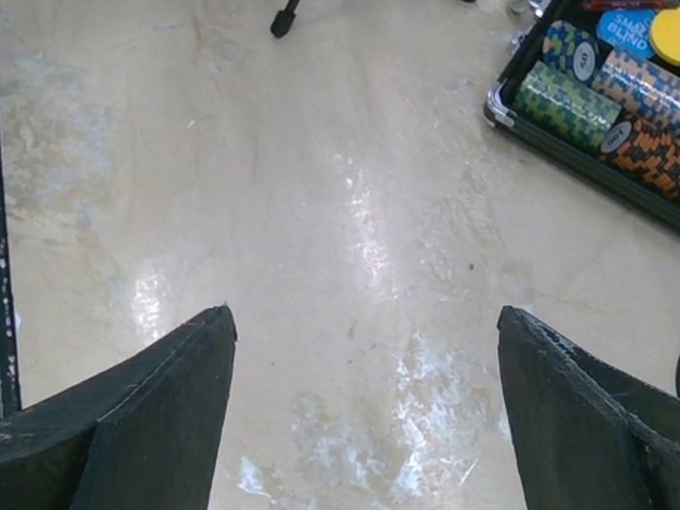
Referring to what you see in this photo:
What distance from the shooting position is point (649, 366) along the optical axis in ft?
1.40

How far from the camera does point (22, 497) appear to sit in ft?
0.21

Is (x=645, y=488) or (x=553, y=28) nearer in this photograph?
(x=645, y=488)

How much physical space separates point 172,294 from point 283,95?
0.562ft

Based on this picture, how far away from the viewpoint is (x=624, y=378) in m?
0.10

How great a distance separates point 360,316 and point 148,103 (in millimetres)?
232

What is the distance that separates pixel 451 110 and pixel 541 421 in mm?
401

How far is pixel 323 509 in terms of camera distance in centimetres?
41.2

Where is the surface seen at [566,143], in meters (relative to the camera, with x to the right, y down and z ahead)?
(0.157, -0.077, 0.437)

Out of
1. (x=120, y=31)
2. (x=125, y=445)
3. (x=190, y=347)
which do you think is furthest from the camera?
(x=120, y=31)

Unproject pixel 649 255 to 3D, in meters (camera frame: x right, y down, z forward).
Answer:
(0.222, 0.001, 0.449)

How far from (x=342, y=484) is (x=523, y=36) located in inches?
13.27

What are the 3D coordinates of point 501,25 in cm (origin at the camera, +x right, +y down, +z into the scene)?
(12.9, -18.3, 50.5)

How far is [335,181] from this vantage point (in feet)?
1.55

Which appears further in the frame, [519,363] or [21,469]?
[519,363]

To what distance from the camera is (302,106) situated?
19.36 inches

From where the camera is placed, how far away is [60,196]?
0.48 metres

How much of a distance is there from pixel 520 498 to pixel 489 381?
2.98 inches

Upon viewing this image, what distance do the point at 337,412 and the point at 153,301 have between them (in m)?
0.15

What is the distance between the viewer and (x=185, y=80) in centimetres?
50.1

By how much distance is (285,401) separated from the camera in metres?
0.43

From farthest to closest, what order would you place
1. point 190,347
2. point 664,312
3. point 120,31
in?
point 120,31 → point 664,312 → point 190,347

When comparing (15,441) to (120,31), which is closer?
(15,441)
